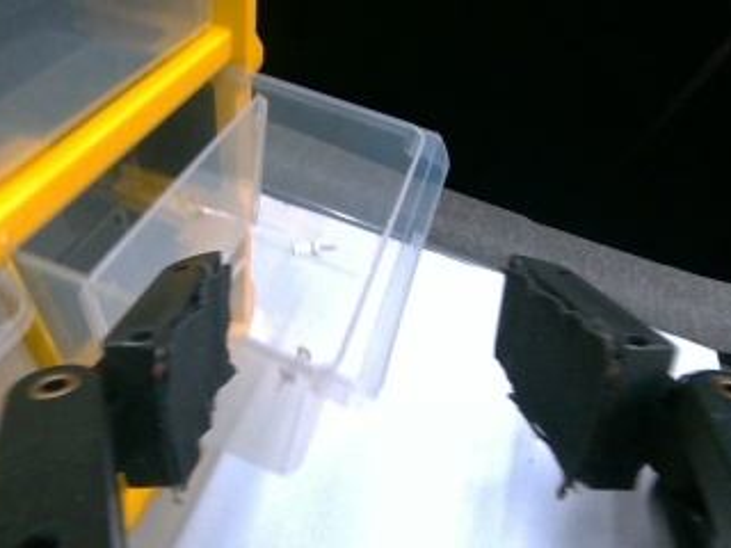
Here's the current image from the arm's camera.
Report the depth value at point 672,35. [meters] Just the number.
0.929
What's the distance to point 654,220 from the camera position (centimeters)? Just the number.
122.6
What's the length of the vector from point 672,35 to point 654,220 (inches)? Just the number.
17.3
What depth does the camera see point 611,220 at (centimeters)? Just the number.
125.6
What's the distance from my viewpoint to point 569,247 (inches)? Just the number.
54.6
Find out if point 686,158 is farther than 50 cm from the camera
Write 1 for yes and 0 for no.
1
